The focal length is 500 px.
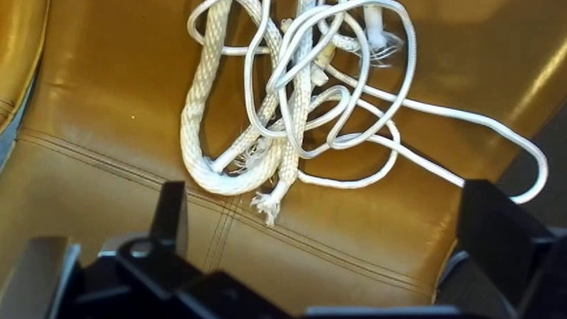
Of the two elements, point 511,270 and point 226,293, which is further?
point 511,270

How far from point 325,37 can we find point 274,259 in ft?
0.693

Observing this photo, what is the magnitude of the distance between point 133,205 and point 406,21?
0.940 ft

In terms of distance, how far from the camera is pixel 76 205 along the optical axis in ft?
1.396

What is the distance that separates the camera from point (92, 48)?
43.4cm

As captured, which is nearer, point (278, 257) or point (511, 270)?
point (511, 270)

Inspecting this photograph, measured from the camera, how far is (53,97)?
448 millimetres

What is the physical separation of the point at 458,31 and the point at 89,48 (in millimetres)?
315

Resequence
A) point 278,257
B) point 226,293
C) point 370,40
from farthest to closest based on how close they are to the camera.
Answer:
point 278,257 → point 370,40 → point 226,293

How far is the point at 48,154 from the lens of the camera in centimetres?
44.2

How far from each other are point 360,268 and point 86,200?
263 mm

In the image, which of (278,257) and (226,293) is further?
(278,257)

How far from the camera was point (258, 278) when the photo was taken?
462 mm

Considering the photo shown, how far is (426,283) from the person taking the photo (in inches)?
19.34

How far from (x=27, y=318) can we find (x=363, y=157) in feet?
1.315

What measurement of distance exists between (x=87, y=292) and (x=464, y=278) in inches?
57.99

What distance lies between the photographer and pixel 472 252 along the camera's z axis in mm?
160

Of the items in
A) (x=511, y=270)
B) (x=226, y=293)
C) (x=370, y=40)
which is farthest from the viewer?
(x=370, y=40)

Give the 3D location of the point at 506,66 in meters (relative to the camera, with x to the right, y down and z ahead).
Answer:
(0.181, -0.076, 0.427)

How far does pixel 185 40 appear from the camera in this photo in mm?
432

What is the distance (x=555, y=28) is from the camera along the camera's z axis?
1.348ft

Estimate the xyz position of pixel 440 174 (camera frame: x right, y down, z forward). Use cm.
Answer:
(13.8, 1.3, 46.3)

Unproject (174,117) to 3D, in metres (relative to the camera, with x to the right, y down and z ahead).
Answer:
(-0.103, -0.040, 0.464)
